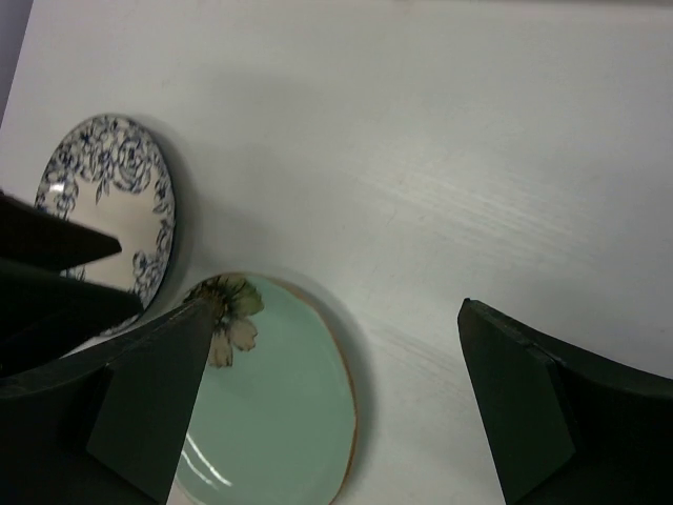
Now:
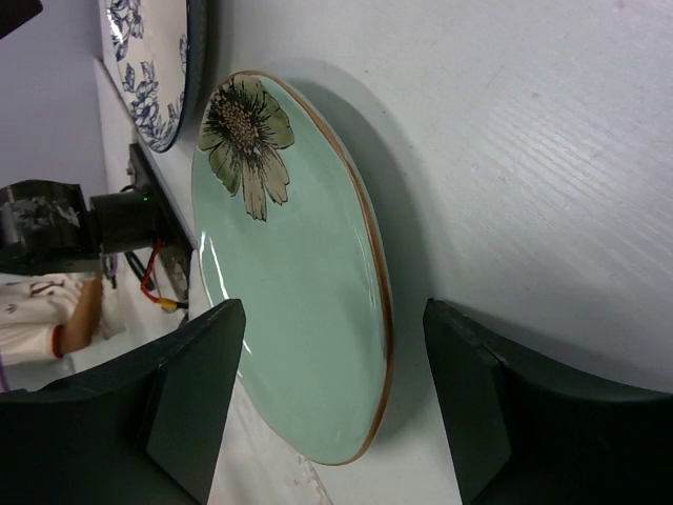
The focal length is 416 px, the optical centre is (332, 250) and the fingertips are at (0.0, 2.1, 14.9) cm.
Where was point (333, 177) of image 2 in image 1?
[304, 320]
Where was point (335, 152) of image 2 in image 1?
[308, 305]
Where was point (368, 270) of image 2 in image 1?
[337, 370]
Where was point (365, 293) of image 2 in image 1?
[336, 386]
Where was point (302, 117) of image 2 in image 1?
[276, 291]
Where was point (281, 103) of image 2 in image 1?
[258, 287]
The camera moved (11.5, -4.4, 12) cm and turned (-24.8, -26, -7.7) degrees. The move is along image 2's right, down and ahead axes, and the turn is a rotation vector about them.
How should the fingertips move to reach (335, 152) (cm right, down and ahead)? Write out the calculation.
Same point in image 1: (308, 305)
Lens distortion: small
With the camera's turn undone = (308, 305) rotated by (24.8, 26, 7.7) degrees = (517, 125)
Shift in x = 517 - 335 = 182 px
Pixels from centre = 517 - 332 = 185 px
Depth = (focal length × move right - pixels from centre × move ahead) / shift = (416 × 11.5 - 185 × 12) / 182 = (4784 - 2220) / 182 = 2564 / 182 = 14.1 cm
Right of the camera = (x - centre x) × depth / focal length = (335 - 332) × 14.1 / 416 = 0.1 cm
Down from the camera = (y - centre y) × depth / focal length = (152 - 250) × 14.1 / 416 = -3.3 cm
Offset = (right, down, depth) - fingertips = (0.1, -3.3, 14.1) - (0.0, 2.1, 14.9) = (0.1, -5.4, -0.8) cm
Would closing now pinch that exact spot? no
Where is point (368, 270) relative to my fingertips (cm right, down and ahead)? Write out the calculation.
Same point in image 1: (337, 370)
Lens distortion: small
With the camera's turn undone = (337, 370) rotated by (24.8, 26, 7.7) degrees = (535, 200)
Shift in x = 535 - 368 = 167 px
Pixels from centre = 535 - 332 = 203 px
Depth = (focal length × move right - pixels from centre × move ahead) / shift = (416 × 11.5 - 203 × 12) / 167 = (4784 - 2436) / 167 = 2348 / 167 = 14.1 cm
Right of the camera = (x - centre x) × depth / focal length = (368 - 332) × 14.1 / 416 = 1.2 cm
Down from the camera = (y - centre y) × depth / focal length = (270 - 250) × 14.1 / 416 = 0.7 cm
Offset = (right, down, depth) - fingertips = (1.2, 0.7, 14.1) - (0.0, 2.1, 14.9) = (1.2, -1.4, -0.8) cm
Would closing now pinch that exact spot? maybe
